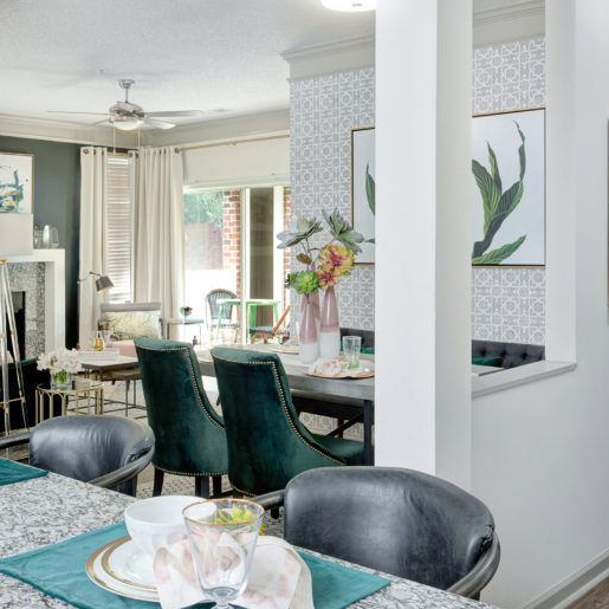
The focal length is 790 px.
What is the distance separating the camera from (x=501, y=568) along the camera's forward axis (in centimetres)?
256

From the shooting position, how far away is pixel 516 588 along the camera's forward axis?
2.66 m

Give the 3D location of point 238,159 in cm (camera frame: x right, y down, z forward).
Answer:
(-68, -148, 797)

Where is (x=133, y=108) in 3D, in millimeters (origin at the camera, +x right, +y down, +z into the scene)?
(-1237, -1416, 5590)

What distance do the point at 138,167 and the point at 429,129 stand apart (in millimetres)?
6931

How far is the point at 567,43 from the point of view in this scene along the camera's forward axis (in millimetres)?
2948

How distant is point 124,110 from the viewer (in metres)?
5.55

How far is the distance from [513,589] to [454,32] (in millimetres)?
1761

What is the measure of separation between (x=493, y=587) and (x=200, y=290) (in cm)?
636

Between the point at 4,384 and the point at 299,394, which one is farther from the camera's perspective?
the point at 4,384

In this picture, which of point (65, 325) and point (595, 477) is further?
point (65, 325)

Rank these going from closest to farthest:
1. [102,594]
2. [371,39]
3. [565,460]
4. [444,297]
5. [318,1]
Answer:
[102,594]
[444,297]
[565,460]
[318,1]
[371,39]

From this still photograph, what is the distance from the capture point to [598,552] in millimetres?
3210

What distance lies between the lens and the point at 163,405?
344 centimetres

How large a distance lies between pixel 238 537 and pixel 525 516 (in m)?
2.10

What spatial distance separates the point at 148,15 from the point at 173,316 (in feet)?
14.7

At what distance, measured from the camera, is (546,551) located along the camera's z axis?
284cm

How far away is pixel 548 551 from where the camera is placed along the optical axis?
2848mm

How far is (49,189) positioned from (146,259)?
1.27 meters

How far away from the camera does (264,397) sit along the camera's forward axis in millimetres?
2950

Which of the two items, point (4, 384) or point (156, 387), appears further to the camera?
point (4, 384)

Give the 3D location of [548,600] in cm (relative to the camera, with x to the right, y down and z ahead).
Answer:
(85, 103, 285)

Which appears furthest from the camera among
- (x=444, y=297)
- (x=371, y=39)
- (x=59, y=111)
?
(x=59, y=111)
